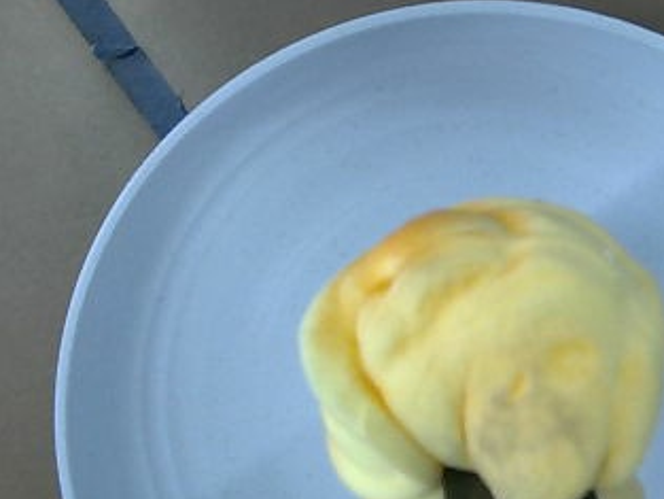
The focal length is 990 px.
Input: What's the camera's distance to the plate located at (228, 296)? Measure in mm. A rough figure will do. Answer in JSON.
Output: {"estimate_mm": 250}
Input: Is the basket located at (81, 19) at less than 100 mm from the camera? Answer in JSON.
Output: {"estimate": null}
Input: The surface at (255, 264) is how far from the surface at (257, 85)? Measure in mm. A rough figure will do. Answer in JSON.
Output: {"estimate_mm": 48}
